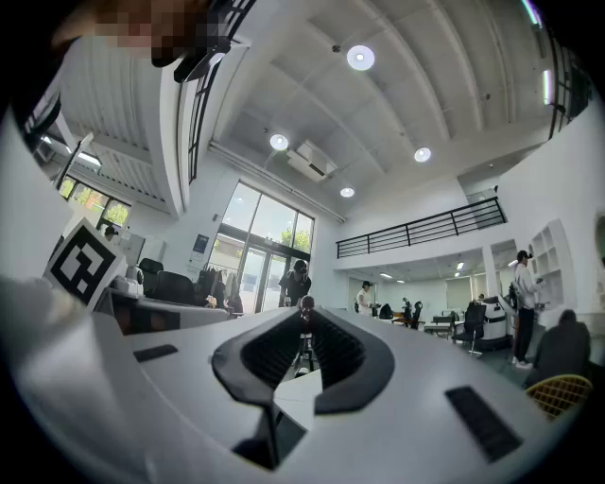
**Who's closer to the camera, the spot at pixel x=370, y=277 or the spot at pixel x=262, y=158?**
The spot at pixel x=262, y=158 is closest.

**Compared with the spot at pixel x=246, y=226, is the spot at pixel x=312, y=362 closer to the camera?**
Yes.

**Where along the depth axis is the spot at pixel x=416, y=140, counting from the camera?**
Somewhere near 3.49 meters.

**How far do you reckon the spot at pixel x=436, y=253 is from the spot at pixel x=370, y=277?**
It's about 3.67 meters.

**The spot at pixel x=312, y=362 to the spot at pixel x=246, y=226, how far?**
4.00 meters

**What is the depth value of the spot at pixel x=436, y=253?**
Roughly 3.06 meters.

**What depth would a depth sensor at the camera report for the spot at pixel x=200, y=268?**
Looks like 3.03 meters.

